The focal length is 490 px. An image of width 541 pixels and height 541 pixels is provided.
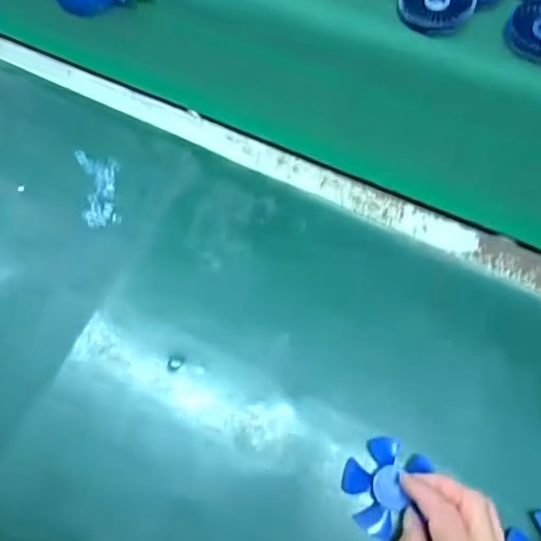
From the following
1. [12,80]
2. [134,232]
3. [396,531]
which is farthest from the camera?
[12,80]

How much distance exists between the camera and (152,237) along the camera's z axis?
48.2 centimetres

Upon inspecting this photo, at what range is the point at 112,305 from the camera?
462 mm

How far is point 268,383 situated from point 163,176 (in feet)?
0.771

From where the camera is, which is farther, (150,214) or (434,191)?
(434,191)

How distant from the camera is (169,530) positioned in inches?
14.96

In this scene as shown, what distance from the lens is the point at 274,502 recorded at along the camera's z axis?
392mm

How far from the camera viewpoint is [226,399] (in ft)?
1.389

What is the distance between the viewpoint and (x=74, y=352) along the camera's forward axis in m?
0.447

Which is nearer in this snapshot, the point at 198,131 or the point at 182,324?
the point at 182,324

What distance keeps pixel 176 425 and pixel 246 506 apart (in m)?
0.084

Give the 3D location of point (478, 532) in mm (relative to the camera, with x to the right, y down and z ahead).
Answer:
(143, 180, 343)

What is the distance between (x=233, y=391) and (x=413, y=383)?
0.532ft

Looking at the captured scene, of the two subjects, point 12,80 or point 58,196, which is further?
point 12,80

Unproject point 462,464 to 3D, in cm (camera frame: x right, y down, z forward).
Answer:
(16.5, 16.6, 42.8)

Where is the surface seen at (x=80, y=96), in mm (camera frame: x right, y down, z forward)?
(-210, -192, 538)

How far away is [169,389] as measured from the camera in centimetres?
42.6

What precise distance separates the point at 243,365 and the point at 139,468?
11.6cm

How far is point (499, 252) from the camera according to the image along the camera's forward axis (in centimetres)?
47.3

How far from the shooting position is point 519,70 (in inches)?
23.46

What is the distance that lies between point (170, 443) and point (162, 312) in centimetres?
11.6

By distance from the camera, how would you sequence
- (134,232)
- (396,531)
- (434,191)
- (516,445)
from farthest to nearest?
(434,191)
(134,232)
(516,445)
(396,531)

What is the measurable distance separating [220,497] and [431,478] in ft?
0.536
